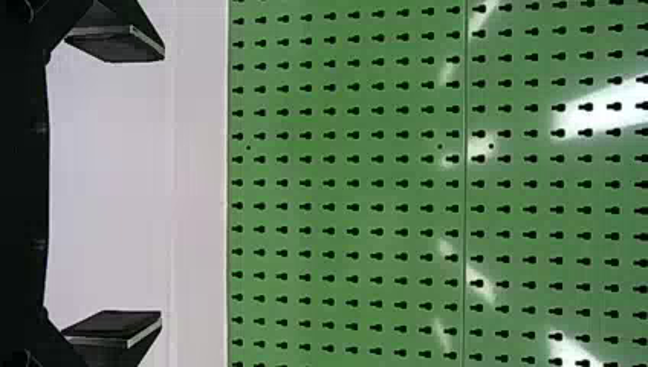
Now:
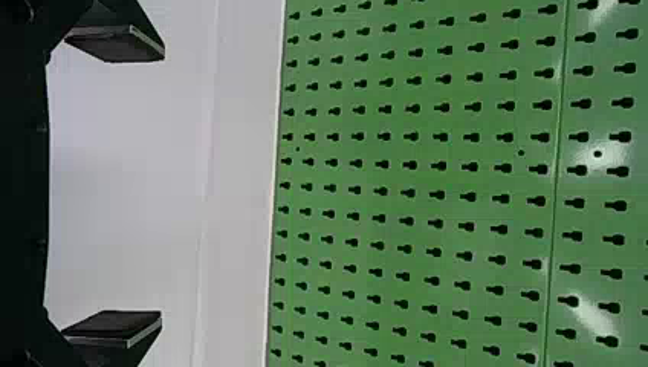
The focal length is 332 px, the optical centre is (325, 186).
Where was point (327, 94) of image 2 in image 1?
[275, 96]
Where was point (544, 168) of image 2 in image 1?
[456, 159]
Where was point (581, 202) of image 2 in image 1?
[482, 183]
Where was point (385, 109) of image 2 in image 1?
[330, 110]
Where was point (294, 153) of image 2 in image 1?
[245, 152]
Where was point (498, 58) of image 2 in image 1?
[420, 71]
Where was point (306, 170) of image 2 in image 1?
[258, 167]
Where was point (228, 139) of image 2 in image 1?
[187, 140]
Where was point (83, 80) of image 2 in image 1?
[65, 82]
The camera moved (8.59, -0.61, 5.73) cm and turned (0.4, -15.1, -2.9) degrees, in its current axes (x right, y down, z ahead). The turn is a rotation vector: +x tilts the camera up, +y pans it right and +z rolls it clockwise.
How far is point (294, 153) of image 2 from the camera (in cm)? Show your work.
Match in image 1: (245, 152)
Lens distortion: small
Without the rotation = (245, 152) rotated by (-0.4, 15.1, 2.9) degrees = (336, 154)
Disparity in x = 336 - 294 = 42 px
Pixels from centre = 336 - 325 = 11 px
Depth = (focal length * move right - pixels from centre * move ahead) / disparity = (332 * 8.59 - 11 * 5.73) / 42 = (2851.88 - 63.03) / 42 = 2788.85 / 42 = 66.4 cm
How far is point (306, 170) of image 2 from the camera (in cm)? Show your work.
Match in image 1: (258, 167)
Lens distortion: small
Without the rotation = (258, 167) rotated by (-0.4, 15.1, 2.9) degrees = (347, 169)
Disparity in x = 347 - 306 = 41 px
Pixels from centre = 347 - 325 = 22 px
Depth = (focal length * move right - pixels from centre * move ahead) / disparity = (332 * 8.59 - 22 * 5.73) / 41 = (2851.88 - 126.06) / 41 = 2725.82 / 41 = 66.5 cm
